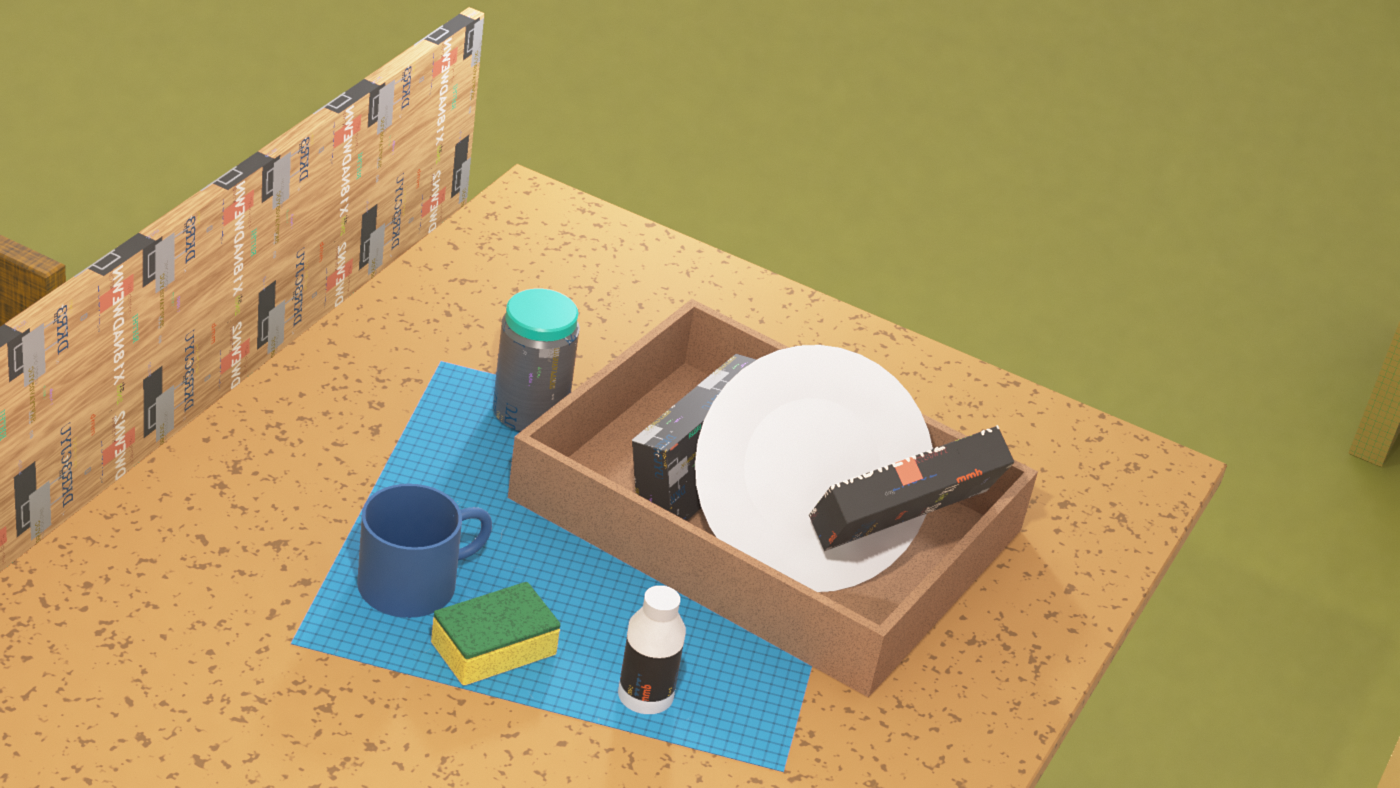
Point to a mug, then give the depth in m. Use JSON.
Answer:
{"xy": [413, 569], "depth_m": 2.104}

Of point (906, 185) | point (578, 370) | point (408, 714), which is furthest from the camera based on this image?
point (906, 185)

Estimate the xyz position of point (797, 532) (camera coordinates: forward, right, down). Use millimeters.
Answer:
(2248, 91, 129)

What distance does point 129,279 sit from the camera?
224.2cm

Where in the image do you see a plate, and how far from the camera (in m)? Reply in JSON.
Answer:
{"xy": [800, 452], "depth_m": 2.253}

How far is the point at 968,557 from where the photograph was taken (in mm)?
2223

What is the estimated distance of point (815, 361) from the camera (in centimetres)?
225.2

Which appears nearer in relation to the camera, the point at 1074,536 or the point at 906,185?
the point at 1074,536

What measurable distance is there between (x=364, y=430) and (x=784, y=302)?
20.09 inches

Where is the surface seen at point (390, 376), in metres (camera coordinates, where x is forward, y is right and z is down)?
(2.407, -0.308, -0.017)

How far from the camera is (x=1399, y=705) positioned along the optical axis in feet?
11.693

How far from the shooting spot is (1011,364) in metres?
4.108

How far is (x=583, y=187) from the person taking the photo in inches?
171.55

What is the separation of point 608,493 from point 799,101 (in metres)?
2.596

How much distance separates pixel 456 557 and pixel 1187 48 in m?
3.319

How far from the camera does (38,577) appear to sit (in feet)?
6.948

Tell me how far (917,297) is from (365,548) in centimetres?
223.7

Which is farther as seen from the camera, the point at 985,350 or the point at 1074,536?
the point at 985,350

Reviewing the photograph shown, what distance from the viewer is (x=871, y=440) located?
2268 mm
